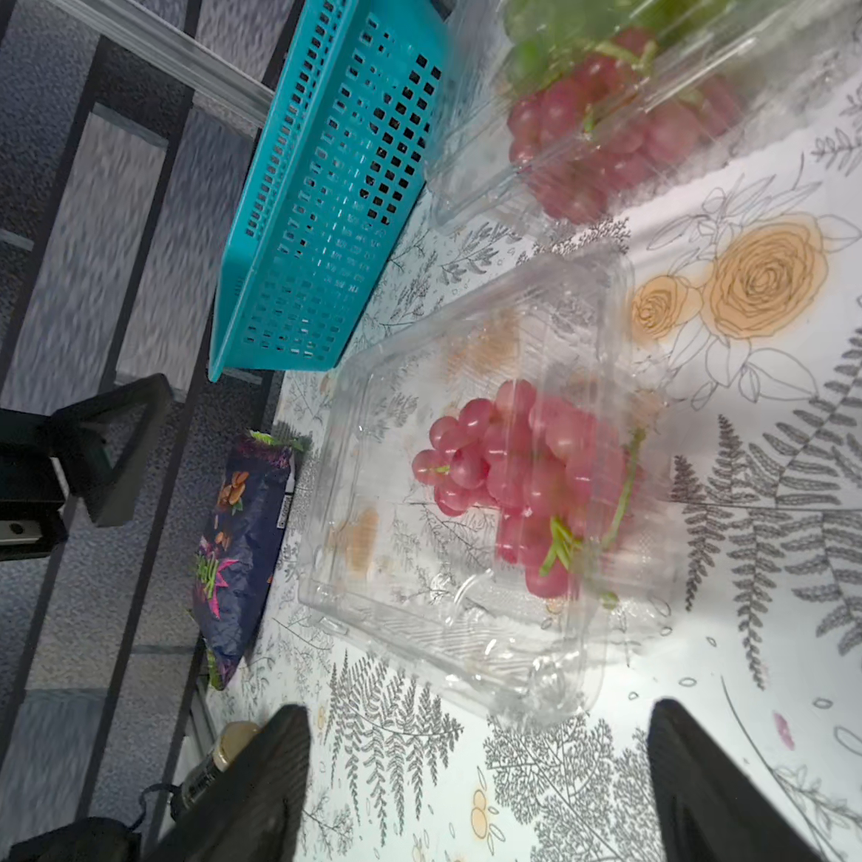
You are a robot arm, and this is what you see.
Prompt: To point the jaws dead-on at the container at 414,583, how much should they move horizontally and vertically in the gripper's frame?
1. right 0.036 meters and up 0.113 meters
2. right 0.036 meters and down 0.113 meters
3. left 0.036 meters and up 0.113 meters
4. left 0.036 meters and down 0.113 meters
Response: 4

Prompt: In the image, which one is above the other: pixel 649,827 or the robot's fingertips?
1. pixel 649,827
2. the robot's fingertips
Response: 2

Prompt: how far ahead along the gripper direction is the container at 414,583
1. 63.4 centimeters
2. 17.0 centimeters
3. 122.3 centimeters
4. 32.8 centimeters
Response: 2

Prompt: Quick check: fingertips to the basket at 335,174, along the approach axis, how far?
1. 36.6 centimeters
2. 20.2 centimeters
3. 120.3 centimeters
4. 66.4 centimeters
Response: 1

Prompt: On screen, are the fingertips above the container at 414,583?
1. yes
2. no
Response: 2

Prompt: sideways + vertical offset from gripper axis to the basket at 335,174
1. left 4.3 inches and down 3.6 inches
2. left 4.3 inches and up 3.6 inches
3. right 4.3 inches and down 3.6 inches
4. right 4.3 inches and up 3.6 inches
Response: 2

